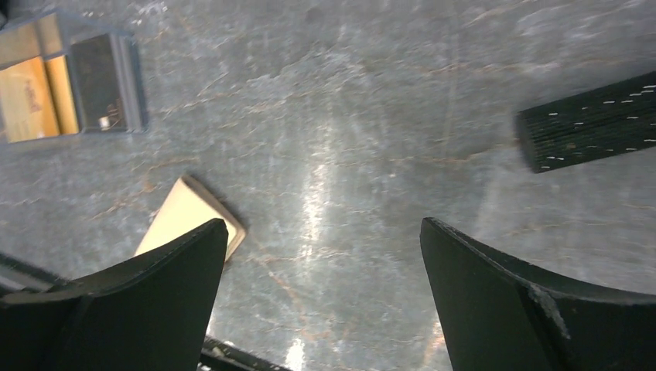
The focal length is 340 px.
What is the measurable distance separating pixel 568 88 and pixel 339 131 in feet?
0.491

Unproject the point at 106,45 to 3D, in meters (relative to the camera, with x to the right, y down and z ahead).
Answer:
(-0.193, -0.124, 0.290)

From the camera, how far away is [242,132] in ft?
0.927

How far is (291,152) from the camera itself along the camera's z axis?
270mm

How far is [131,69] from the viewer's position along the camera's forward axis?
29.7 cm

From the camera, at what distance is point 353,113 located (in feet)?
0.818

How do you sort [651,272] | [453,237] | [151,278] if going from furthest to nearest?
[651,272] > [453,237] > [151,278]

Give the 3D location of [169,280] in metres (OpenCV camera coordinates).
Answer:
(-0.045, 0.027, 0.095)

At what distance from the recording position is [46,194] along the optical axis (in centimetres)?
37.8

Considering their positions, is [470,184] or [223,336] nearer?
[470,184]

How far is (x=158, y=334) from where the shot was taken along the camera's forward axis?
0.291ft

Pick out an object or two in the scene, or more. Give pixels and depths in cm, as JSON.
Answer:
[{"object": "card holder", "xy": [189, 212], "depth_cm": 29.1}, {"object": "black ribbed bar", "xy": [592, 129], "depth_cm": 17.5}]

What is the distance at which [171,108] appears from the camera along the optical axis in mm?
303

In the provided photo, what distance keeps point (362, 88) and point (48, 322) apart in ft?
0.735

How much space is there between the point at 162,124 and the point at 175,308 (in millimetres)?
255

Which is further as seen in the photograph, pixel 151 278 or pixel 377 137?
pixel 377 137

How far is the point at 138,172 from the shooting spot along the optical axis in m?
0.328

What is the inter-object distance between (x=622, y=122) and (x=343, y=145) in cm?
16.4
